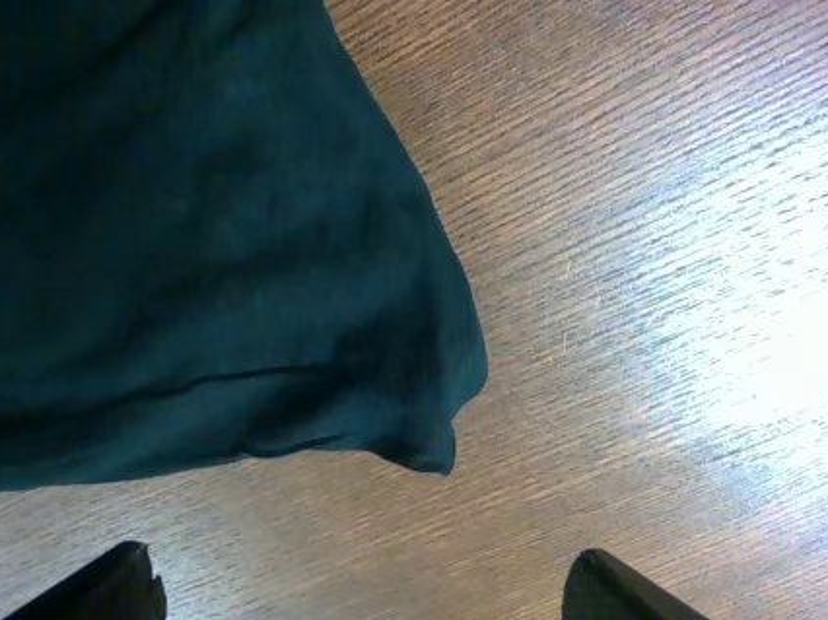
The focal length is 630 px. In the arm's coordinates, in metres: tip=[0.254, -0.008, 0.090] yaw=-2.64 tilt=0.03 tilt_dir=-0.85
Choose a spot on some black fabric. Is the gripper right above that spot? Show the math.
Black fabric: at (105, 278)
Going straight down, the gripper lands at: (366, 337)
Gap right in the image ≈ -0.074 m
Gap up in the image ≈ 0.018 m
Image right, in the arm's axes = (cos(yaw), sin(yaw)) = (cos(-2.64), sin(-2.64)) = (-0.877, -0.481)
Image up, in the arm's axes = (-sin(yaw), cos(yaw)) = (0.481, -0.877)
Move = gap right × image right + gap up × image up = -0.074 × (-0.877, -0.481) + 0.018 × (0.481, -0.877) = (0.074, 0.020) m
New position = tip + move = (0.254, -0.008) + (0.074, 0.020) = (0.328, 0.012) m
Length of the move = √(0.074² + 0.020²) = 0.077 m
Lined up (within 0.02 m)? 0.077 ≥ 0.02, so no
